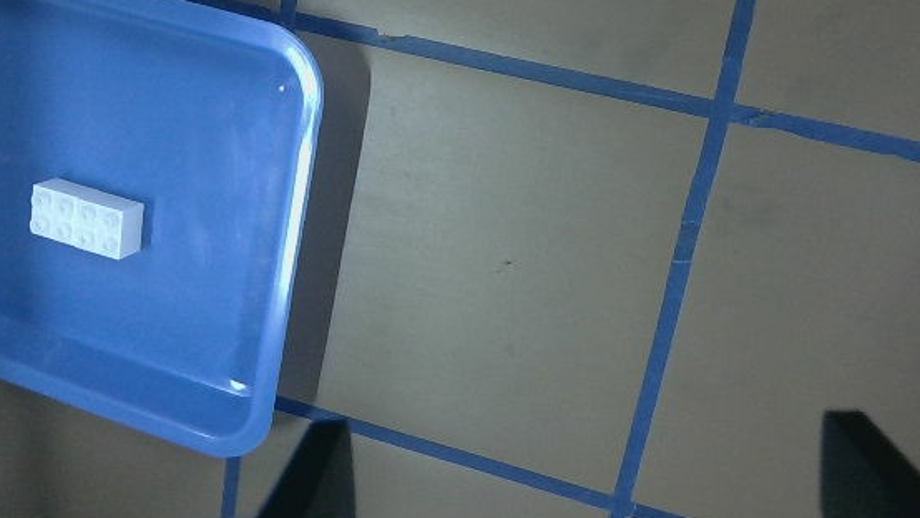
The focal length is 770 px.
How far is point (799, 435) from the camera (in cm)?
42.7
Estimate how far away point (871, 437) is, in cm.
13.1
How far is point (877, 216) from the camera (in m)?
0.395
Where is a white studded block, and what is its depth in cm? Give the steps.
Location: (80, 216)
Endpoints: (32, 202), (140, 234)
Size in the image = √((140 − 32)² + (234 − 202)²) = 113 px
Real size ≈ 6.8 cm
Depth = focal length × real size ÷ size in the image = 770 × 6.8 ÷ 113 = 46.3 cm
